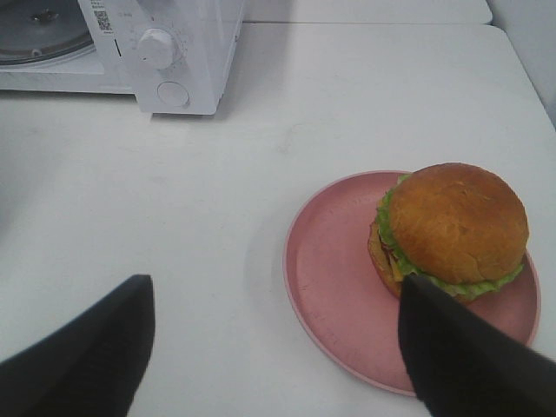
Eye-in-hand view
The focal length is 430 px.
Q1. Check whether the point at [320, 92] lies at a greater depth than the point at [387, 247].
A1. Yes.

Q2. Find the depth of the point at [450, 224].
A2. 31.6 cm.

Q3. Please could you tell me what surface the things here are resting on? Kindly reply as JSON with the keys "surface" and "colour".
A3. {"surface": "table or countertop", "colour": "white"}

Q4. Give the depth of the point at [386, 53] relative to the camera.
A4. 63.2 cm.

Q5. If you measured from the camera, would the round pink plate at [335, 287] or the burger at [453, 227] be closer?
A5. The burger.

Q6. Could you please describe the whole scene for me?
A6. A burger with lettuce sits toward the right side of a round pink plate on a white surface. Part of a light-coloured appliance with round knobs is visible at the top left. Two dark gripper fingers reach in from the bottom of the view.

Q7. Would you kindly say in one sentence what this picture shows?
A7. The picture shows a burger on a pink plate on a white table, with part of a knobbed appliance behind and two dark gripper fingers in front.

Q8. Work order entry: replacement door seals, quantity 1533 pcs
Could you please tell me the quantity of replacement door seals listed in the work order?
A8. The work order lists 1533 pcs.

